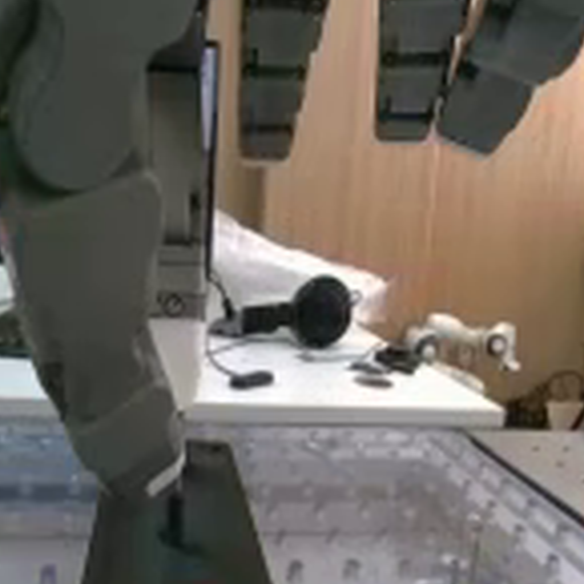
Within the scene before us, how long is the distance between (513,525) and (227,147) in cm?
246.2

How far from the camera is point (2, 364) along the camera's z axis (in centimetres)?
71.1

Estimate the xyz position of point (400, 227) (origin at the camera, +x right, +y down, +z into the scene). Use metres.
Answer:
(0.520, -0.230, 2.708)

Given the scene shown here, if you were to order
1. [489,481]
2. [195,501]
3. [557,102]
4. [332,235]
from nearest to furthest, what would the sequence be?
[195,501] → [489,481] → [332,235] → [557,102]

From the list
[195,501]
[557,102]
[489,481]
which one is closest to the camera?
[195,501]

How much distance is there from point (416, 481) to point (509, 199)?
110.30 inches

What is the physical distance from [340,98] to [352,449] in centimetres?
233.9

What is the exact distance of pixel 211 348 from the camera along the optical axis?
90.9cm

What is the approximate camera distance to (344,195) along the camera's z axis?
8.562ft

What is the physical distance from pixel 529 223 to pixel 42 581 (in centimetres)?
306.2

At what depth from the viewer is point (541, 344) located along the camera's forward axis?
3017 millimetres

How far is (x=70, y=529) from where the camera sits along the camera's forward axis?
0.23 m

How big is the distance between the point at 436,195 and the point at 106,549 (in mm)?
2703

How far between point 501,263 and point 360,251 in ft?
2.62

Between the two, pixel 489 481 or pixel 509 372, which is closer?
pixel 489 481

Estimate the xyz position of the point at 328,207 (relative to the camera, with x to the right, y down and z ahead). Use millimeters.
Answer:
(164, -291, 2589)

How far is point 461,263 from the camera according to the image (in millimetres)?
2831

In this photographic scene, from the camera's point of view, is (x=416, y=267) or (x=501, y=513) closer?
(x=501, y=513)

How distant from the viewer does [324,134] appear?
2562mm

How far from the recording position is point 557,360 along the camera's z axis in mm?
3051

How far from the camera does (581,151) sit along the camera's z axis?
2995mm

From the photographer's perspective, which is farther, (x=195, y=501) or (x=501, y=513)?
(x=501, y=513)

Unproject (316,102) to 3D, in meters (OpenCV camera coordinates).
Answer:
(0.106, -0.641, 2.544)
